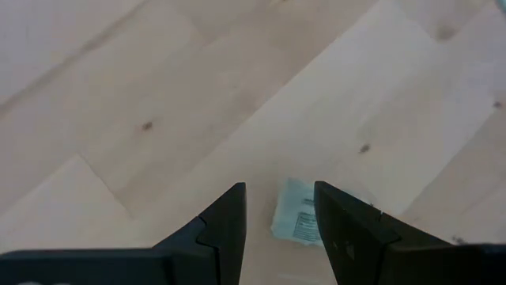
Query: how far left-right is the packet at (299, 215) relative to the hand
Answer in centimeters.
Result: Just about 1.2cm right.
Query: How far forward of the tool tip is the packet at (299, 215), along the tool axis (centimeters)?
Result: Still 1.0cm.
